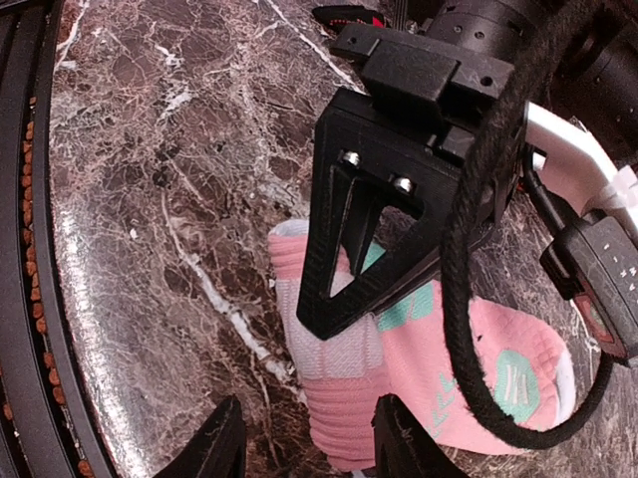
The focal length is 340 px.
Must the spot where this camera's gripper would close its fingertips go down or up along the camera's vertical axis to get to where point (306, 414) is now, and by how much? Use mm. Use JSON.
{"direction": "down", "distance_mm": 27}

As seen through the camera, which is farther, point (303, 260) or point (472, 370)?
point (303, 260)

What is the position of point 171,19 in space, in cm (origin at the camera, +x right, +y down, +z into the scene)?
(-10.9, -17.4, 21.7)

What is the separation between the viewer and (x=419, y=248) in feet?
0.324

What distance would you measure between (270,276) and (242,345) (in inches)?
1.40

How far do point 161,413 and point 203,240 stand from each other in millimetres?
82

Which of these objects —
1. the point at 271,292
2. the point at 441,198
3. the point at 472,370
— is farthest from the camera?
the point at 271,292

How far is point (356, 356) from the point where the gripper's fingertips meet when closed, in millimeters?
32

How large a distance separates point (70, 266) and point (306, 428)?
13.1 centimetres

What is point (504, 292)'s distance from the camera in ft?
0.671

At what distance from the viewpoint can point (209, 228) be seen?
0.161 metres

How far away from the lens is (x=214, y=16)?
231mm

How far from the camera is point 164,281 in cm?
14.5

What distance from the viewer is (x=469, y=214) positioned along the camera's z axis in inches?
2.53

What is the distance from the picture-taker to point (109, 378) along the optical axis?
0.392 ft

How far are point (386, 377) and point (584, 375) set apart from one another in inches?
8.68

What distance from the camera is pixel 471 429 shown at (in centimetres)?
14.8

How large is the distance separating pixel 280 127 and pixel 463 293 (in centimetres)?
16.4

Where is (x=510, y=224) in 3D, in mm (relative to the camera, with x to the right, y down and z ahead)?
(156, -12, 234)

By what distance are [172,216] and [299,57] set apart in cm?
16.1

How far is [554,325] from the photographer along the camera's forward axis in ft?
0.689

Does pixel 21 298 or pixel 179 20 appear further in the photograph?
pixel 179 20

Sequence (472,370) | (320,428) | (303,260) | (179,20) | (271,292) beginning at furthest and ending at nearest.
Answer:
(179,20), (271,292), (303,260), (320,428), (472,370)

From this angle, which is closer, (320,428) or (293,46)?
(320,428)

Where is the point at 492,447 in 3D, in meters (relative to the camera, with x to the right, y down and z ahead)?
(0.105, 0.119, 0.151)

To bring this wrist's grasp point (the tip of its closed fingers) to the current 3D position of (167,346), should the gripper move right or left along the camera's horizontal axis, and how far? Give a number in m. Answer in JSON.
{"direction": "left", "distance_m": 0.061}

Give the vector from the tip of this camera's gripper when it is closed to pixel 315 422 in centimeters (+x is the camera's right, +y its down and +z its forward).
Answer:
(0.2, 1.8, 2.4)
